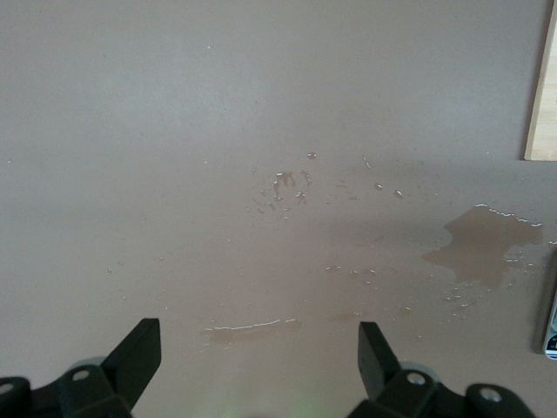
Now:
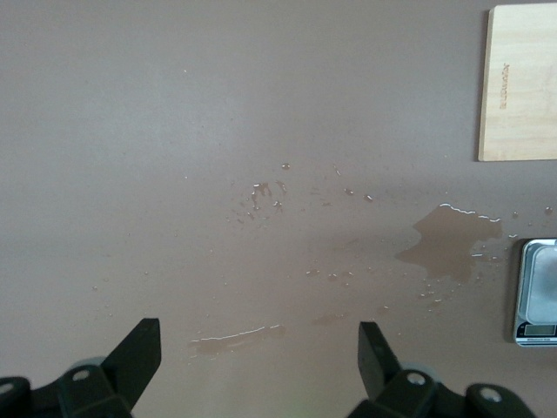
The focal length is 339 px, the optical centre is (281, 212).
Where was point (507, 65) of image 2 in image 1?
out of view
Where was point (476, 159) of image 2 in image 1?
[522, 158]
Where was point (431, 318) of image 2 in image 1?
[455, 322]
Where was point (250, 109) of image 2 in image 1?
[277, 91]
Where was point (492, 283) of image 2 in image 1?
[525, 291]
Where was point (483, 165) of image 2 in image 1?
[529, 165]
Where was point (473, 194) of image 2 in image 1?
[513, 195]
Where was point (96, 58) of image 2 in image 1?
[115, 30]
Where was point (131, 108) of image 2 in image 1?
[151, 86]
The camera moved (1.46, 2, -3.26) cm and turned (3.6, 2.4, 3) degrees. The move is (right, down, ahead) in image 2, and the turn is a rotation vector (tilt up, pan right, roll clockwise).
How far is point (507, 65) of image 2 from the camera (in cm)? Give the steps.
In image 1: out of view, so can't triangulate
Estimated depth ~ 54.1 cm
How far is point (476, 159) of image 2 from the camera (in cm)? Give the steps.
In image 1: (522, 158)
Lens distortion: small
With the camera's turn undone = (522, 158) rotated by (-3.6, -2.4, -3) degrees = (497, 169)
Shift in x = 497 - 476 = 21 px
Pixels from centre = 497 - 281 = 216 px
Depth = (focal length * move right - pixels from centre * move ahead) / shift = (339 * 1.46 - 216 * (-3.26)) / 21 = (494.94 - (-704.16)) / 21 = 1199.1 / 21 = 57.1 cm
